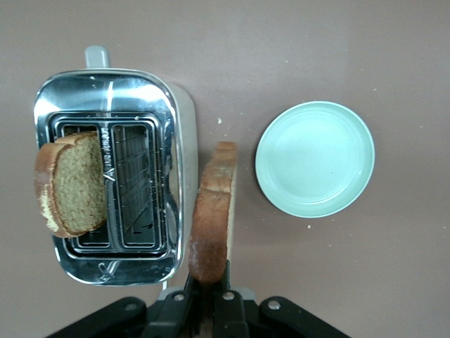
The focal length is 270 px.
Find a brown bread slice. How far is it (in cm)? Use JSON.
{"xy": [70, 184], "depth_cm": 26.8}
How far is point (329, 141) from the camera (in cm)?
46.3
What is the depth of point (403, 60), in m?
0.441
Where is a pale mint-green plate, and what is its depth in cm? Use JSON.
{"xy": [315, 159], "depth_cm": 47.1}
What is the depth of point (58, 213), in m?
0.254
